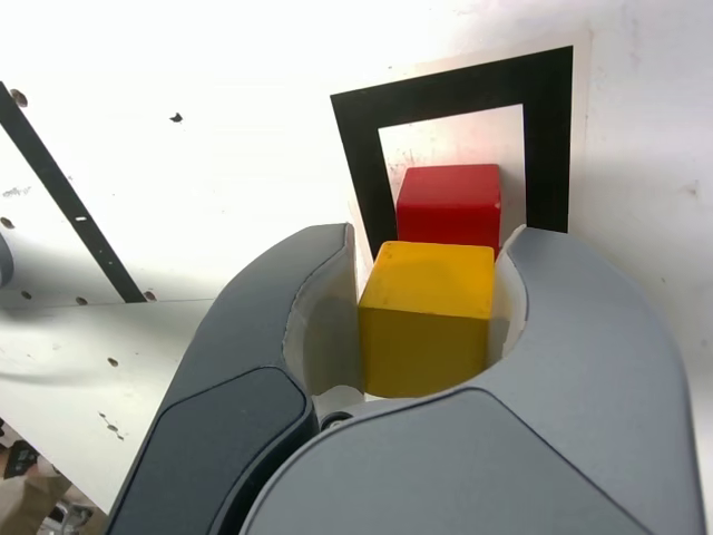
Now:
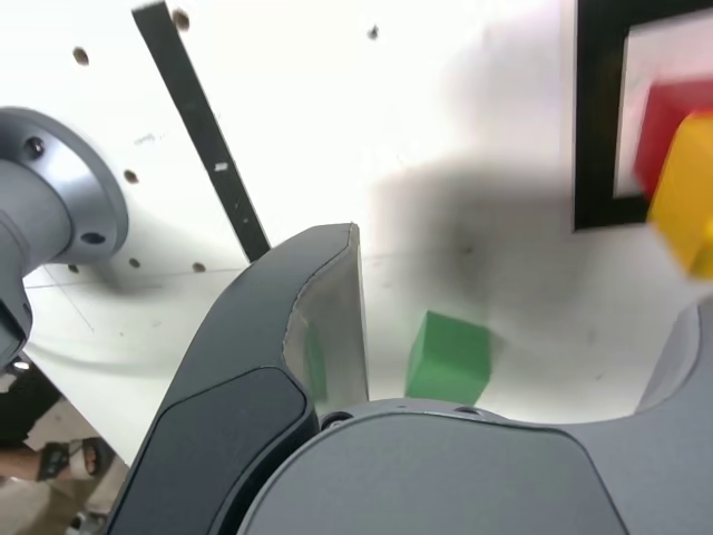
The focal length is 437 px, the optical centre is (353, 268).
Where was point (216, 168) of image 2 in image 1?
[77, 220]
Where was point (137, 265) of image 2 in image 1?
[29, 297]
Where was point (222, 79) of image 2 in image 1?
[65, 148]
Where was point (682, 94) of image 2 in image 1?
[414, 184]
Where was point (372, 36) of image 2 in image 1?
[177, 120]
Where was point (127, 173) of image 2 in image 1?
[3, 220]
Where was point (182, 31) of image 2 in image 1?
[22, 107]
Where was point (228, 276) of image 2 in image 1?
[108, 309]
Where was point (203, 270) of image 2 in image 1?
[85, 303]
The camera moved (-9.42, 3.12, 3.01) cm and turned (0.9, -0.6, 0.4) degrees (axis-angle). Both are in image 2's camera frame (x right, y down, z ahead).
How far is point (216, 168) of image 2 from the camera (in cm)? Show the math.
In image 1: (77, 220)
Lens distortion: small
With the camera's turn undone = (77, 220) rotated by (-0.9, 0.6, -0.4) degrees = (83, 229)
Parallax in x = 83 − 216 = -133 px
Pixels from centre = 83 − 353 = -270 px
Depth = (focal length × move right − pixels from centre × move ahead) / parallax = (437 × (-9.42) − (-270) × 3.01) / (-133) = (-4116.54 − (-812.7)) / (-133) = -3303.84 / (-133) = 24.8 cm
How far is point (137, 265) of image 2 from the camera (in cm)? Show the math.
In image 1: (29, 297)
Lens distortion: small
With the camera's turn undone = (29, 297) rotated by (-0.9, 0.6, -0.4) degrees = (36, 306)
Parallax in x = 36 − 137 = -101 px
Pixels from centre = 36 − 353 = -317 px
Depth = (focal length × move right − pixels from centre × move ahead) / parallax = (437 × (-9.42) − (-317) × 3.01) / (-101) = (-4116.54 − (-954.17)) / (-101) = -3162.37 / (-101) = 31.3 cm
